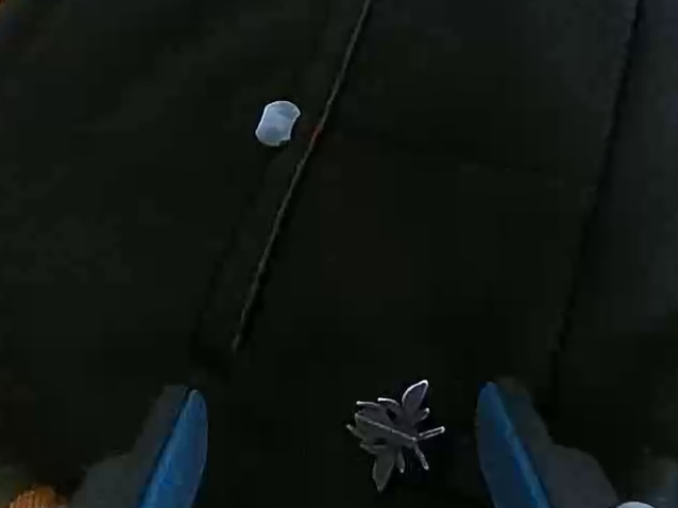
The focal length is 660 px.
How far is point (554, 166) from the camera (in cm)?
12.4
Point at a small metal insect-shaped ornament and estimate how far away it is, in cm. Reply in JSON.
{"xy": [394, 432], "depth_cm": 11.9}
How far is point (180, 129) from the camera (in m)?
0.166
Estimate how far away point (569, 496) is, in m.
0.079
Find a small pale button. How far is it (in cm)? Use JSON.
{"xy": [274, 123], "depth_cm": 15.1}
